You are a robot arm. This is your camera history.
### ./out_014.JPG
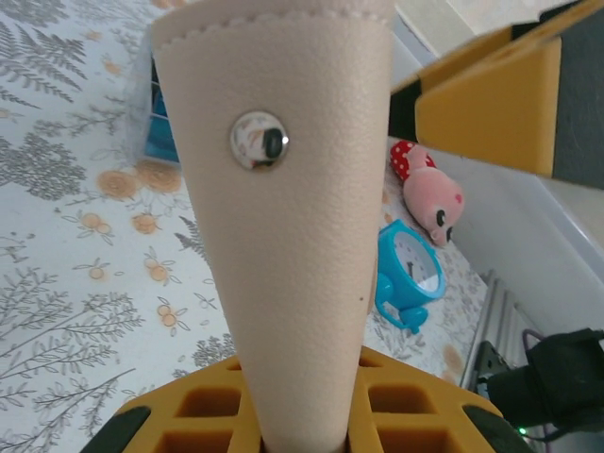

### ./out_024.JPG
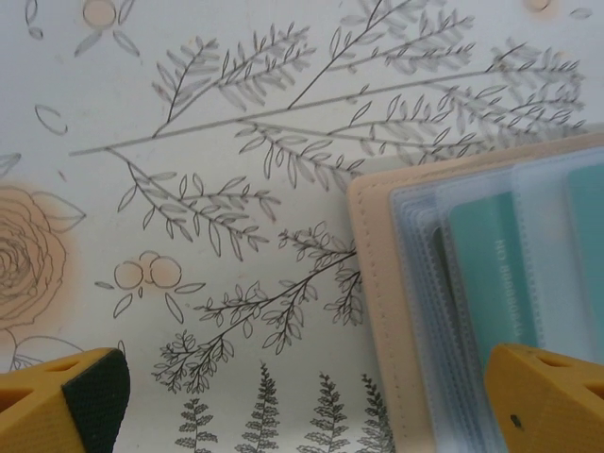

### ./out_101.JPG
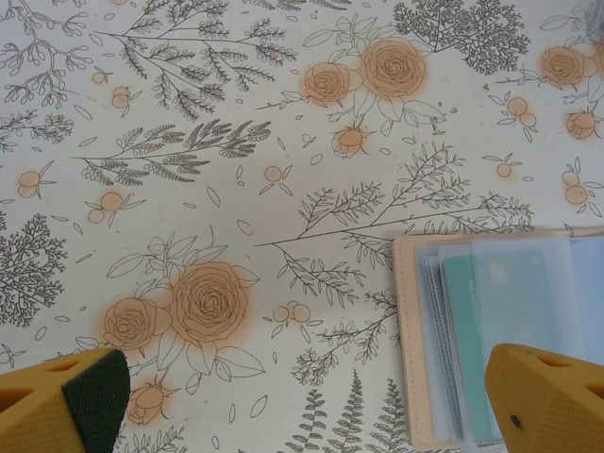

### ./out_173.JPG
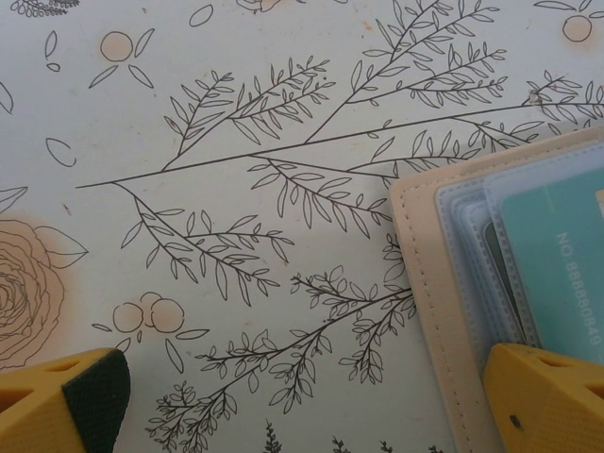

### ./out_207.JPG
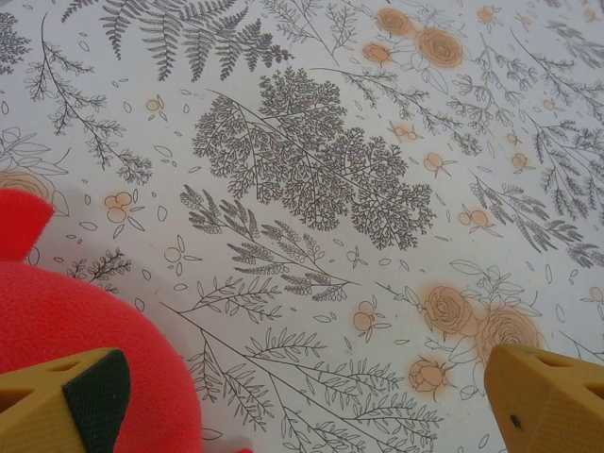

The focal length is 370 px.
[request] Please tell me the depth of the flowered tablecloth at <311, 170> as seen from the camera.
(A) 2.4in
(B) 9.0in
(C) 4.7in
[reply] (B)
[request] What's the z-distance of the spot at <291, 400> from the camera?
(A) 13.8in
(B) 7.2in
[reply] (B)
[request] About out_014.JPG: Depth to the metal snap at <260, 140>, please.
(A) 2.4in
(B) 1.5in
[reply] (B)
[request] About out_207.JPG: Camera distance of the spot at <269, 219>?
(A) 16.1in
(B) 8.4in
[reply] (B)
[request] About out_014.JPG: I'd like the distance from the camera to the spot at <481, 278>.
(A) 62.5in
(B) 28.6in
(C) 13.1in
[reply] (B)
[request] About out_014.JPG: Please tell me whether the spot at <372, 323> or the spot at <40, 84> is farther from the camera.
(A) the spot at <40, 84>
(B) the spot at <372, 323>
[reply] (B)
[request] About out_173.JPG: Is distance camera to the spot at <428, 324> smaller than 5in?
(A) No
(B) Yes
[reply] (B)
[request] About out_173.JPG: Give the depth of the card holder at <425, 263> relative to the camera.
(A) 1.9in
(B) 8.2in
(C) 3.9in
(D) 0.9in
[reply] (C)
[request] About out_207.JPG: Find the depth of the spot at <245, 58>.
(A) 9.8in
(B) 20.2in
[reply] (A)
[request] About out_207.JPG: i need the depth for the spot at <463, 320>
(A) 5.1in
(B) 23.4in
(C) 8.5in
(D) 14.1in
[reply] (C)
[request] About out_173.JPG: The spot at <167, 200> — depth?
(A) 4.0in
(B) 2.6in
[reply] (A)
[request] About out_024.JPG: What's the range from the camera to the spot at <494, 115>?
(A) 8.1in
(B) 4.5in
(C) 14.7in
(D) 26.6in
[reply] (B)
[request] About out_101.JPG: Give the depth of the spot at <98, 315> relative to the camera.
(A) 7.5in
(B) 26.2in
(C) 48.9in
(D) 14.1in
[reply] (A)
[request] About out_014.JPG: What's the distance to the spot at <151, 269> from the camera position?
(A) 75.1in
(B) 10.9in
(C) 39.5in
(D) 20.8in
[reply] (B)
